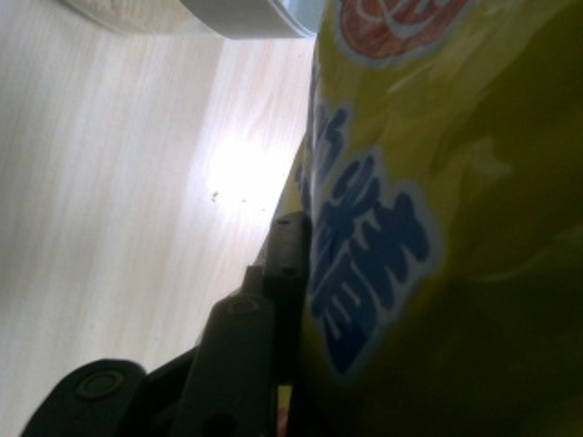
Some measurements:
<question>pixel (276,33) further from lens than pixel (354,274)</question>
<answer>Yes</answer>
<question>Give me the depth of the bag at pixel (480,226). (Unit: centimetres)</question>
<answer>5.2</answer>
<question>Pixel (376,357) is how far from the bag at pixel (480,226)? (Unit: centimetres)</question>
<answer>2.6</answer>
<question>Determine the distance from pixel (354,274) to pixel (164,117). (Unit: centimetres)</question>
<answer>18.7</answer>
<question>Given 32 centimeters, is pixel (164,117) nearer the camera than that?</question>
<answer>Yes</answer>
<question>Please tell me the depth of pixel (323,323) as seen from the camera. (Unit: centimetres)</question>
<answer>7.1</answer>
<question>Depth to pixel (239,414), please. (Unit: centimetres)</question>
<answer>5.6</answer>
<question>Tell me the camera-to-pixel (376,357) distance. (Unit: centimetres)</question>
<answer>6.2</answer>
